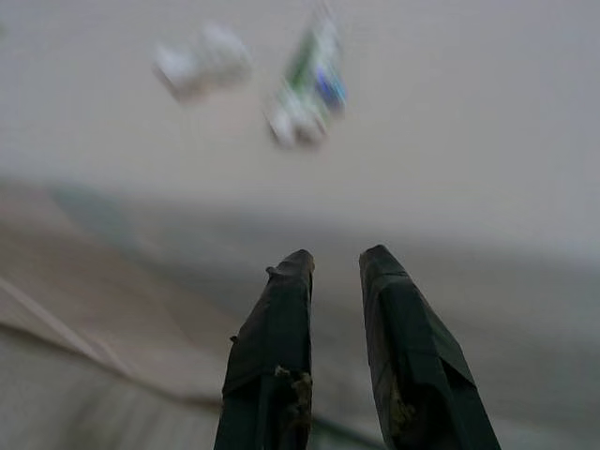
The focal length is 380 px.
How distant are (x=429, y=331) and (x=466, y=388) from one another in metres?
0.01

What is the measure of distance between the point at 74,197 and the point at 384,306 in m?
0.25

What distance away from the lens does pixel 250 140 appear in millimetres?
262

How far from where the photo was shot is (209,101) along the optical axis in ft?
0.98

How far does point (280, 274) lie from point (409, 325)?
0.097 feet

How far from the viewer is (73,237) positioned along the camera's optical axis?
0.26m

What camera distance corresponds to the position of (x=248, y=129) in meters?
0.27

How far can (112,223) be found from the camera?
250 millimetres

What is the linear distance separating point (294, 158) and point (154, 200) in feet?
0.31

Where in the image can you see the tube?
(305, 88)

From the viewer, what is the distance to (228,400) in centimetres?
6.3

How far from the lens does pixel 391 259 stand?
0.09 m

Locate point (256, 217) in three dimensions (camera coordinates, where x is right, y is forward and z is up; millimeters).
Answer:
(-25, 217, 2)

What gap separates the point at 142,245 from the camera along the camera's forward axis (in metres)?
0.25

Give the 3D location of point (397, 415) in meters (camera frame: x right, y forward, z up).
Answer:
(0.017, 0.065, -0.034)
